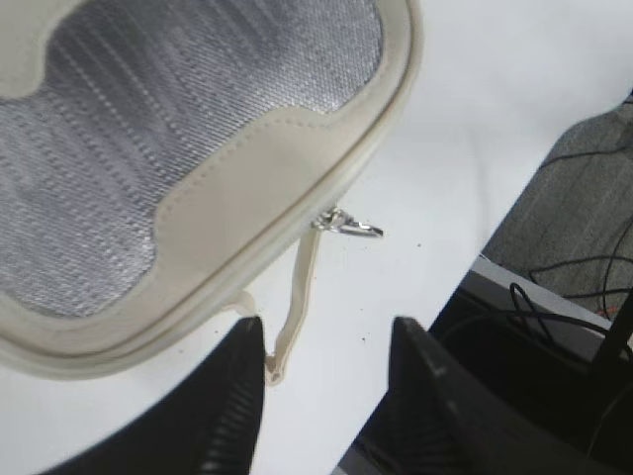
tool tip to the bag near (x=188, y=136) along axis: 0.042 m
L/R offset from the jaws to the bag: 0.040 m to the left
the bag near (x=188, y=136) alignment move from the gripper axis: 0.040 m to the left / 0.048 m up
